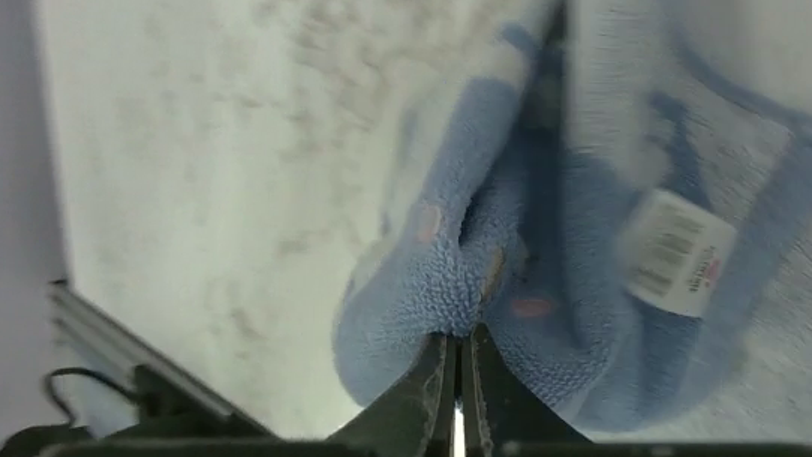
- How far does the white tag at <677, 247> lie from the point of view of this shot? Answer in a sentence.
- I'd estimate 19.1cm.
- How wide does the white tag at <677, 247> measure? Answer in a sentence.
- I'd put it at 3.6cm.
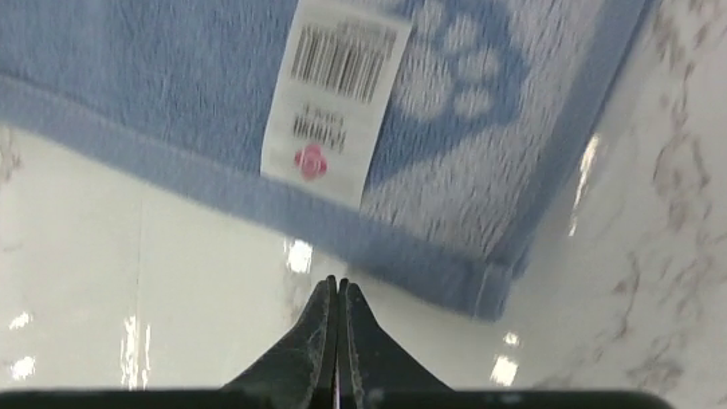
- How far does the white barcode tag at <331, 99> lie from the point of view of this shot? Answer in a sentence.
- I'd estimate 13.7cm.
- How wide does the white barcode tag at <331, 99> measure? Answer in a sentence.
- I'd put it at 3.1cm.
